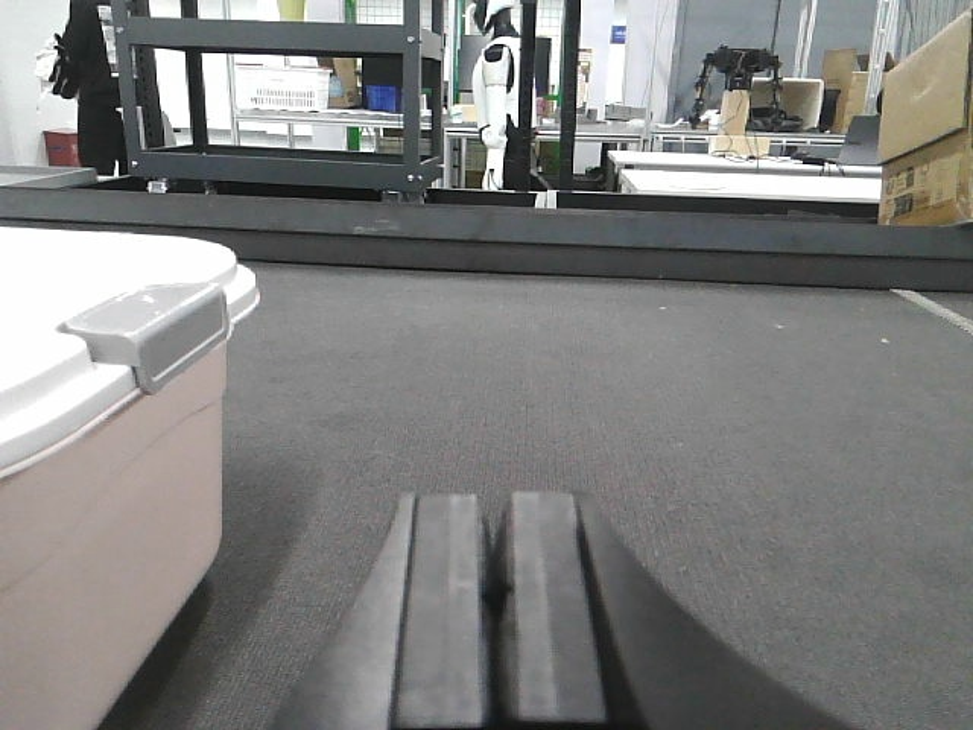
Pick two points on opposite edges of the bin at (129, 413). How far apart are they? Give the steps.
Physical size ≈ 19.6 cm
Edge pixels: (129, 234), (129, 682)
Size in the image = 682 − 234 = 448 px
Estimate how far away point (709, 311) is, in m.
0.820
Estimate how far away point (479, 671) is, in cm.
7.6
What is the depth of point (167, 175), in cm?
157.3
